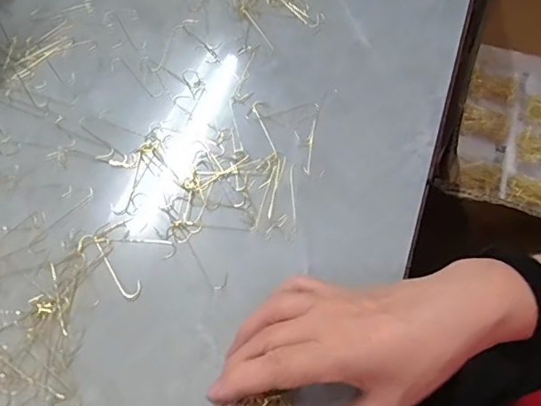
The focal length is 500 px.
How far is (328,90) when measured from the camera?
0.439m

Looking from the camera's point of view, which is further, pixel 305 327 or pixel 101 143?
pixel 101 143

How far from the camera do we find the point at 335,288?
31.7cm

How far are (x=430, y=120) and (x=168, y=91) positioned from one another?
23.5 cm

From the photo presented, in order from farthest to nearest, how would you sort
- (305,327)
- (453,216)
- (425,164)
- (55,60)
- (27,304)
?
(453,216) > (55,60) > (425,164) > (27,304) > (305,327)

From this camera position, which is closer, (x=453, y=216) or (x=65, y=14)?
(x=65, y=14)

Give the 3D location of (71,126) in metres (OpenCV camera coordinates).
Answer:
(-0.170, -0.066, 0.427)

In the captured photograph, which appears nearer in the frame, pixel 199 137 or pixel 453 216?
pixel 199 137

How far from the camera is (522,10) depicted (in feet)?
2.181

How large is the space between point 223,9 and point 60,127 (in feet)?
0.652

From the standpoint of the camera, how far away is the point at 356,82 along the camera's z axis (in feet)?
1.499

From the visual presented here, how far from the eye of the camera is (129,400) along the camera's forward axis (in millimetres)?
324

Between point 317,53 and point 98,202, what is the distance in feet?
0.790

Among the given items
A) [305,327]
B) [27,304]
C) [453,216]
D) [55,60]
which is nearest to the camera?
[305,327]

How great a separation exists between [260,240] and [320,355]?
115 millimetres

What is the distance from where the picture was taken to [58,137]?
422 mm

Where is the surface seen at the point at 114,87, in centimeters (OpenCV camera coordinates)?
(-14.1, -10.5, 44.8)

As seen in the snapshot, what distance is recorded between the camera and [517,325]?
0.285m

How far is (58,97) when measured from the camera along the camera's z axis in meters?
0.442

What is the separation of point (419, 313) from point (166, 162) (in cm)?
22.9

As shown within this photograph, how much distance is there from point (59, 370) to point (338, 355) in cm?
18.3

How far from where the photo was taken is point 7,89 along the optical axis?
449 mm

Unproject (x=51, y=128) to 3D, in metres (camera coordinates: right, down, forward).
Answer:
(-0.187, -0.065, 0.427)
